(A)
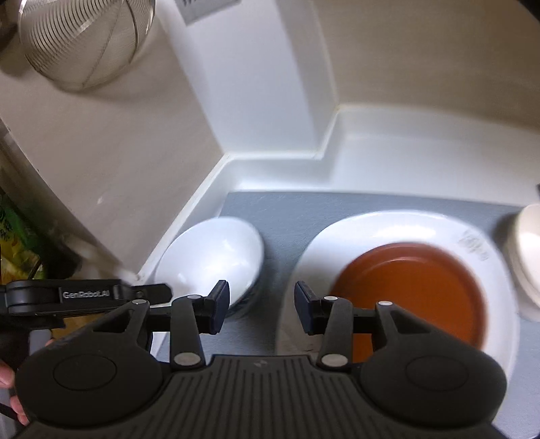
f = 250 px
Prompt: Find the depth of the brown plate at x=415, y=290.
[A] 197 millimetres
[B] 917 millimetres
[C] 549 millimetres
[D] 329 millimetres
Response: [A] 197 millimetres

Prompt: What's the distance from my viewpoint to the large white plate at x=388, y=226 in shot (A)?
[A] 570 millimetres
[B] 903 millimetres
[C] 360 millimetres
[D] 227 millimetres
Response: [D] 227 millimetres

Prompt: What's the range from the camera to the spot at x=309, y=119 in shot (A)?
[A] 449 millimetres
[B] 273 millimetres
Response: [B] 273 millimetres

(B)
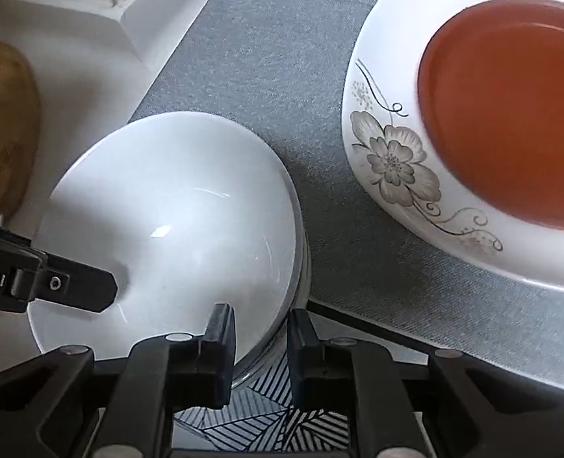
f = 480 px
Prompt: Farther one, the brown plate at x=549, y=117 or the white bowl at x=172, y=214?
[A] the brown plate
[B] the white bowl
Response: [A] the brown plate

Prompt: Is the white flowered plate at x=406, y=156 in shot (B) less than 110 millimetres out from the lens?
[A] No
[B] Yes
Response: [A] No

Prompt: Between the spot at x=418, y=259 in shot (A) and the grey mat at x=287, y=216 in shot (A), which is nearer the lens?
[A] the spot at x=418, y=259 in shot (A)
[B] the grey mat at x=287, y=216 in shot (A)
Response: [A] the spot at x=418, y=259 in shot (A)

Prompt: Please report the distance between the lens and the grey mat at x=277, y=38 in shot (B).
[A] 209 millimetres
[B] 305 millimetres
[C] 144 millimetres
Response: [B] 305 millimetres

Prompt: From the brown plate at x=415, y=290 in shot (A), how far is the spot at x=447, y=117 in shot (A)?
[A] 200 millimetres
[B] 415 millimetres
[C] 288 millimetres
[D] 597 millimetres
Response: [C] 288 millimetres

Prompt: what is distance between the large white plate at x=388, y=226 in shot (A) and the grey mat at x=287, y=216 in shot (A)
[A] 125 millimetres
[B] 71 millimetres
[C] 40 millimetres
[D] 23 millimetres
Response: [A] 125 millimetres

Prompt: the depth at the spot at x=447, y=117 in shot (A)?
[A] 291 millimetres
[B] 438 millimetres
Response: [A] 291 millimetres

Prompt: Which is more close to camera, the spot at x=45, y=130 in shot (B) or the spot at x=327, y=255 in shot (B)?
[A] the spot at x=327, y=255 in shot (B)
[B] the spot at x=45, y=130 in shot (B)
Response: [A] the spot at x=327, y=255 in shot (B)

